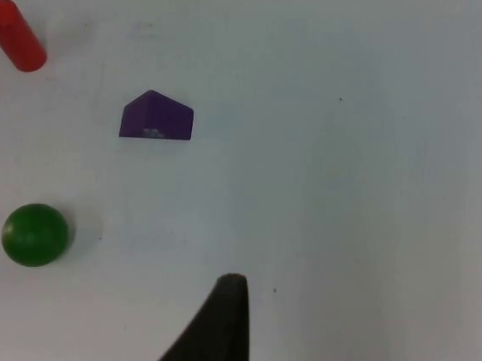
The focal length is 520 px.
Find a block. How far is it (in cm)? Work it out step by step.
Location: (152, 116)
Edge pixels: (123, 112), (193, 116)
Size in pixels = √((193 − 123)² + (116 − 112)²) = 70 px
Physical size ≈ 5.7 cm
Depth = focal length × physical size / size in pixels = 520 × 5.7 / 70 = 42.3 cm
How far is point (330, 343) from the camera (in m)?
0.364
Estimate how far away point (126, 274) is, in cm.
38.6
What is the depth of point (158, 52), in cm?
46.6
